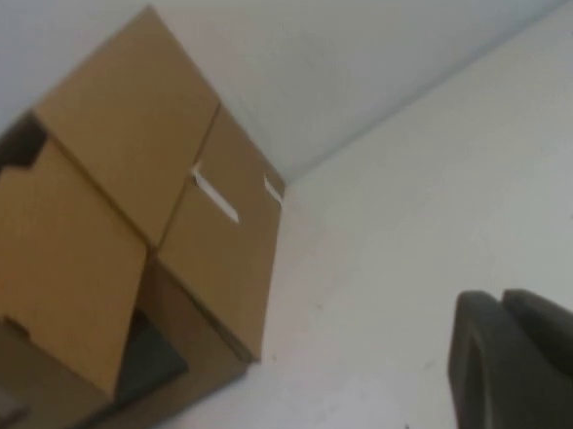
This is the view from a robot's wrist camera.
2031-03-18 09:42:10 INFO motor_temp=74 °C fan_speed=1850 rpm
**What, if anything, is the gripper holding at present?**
Nothing visible

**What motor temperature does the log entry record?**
The log entry records a motor temperature of 74 °C.

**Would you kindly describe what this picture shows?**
The picture shows an open brown cardboard box at the left on a plain white surface, with dark gripper fingers at the lower right, all seen at a tilted angle.

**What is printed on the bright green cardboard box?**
The cardboard box is brown rather than bright green, and no printing can be made out on it.

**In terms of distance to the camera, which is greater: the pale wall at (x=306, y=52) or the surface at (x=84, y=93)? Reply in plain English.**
The farther one is the pale wall at (x=306, y=52).

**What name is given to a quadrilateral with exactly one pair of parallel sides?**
A trapezoid (or trapezium)

